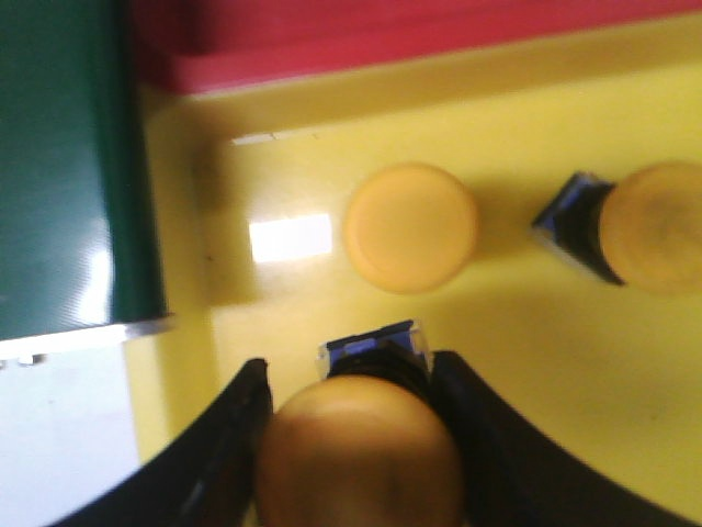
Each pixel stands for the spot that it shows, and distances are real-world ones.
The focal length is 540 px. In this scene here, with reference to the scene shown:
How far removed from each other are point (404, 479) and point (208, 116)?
16.6 cm

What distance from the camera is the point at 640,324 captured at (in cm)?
22.3

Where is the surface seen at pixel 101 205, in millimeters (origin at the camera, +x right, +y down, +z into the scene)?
(-75, -14, 166)

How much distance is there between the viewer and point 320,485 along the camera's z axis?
3.54 inches

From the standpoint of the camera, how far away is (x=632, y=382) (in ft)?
0.73

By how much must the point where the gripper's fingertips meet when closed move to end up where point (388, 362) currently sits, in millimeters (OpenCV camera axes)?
(6, -8, 0)

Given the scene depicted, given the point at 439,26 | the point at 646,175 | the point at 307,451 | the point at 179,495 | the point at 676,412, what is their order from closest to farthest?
the point at 179,495, the point at 307,451, the point at 646,175, the point at 439,26, the point at 676,412

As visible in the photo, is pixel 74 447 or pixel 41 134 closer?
pixel 41 134

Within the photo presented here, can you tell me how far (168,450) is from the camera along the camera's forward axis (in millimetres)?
80

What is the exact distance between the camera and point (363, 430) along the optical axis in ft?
0.30

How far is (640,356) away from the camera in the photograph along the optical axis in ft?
0.73

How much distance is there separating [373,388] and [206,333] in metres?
0.15

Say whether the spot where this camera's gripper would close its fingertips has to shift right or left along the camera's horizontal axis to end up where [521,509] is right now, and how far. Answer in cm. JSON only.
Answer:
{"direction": "right", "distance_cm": 1.7}

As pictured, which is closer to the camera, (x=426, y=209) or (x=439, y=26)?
(x=426, y=209)

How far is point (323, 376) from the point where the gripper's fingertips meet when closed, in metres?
0.01

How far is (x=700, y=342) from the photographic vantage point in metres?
0.22

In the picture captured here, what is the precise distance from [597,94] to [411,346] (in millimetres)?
140

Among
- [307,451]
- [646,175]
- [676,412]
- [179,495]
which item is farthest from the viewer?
[676,412]

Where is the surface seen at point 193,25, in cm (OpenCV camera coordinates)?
(-6.5, -9.5, 23.0)

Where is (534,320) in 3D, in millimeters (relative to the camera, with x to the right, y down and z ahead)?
(78, 29, 225)

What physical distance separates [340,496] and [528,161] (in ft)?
0.57

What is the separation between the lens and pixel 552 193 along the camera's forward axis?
0.737 ft

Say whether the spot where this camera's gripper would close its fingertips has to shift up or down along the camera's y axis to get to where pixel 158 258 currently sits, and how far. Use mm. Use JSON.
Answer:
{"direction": "up", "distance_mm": 29}

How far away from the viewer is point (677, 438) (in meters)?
0.22

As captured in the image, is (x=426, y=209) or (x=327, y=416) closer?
(x=327, y=416)

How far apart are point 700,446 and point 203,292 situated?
0.21m

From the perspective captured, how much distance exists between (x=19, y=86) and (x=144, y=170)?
0.143 ft
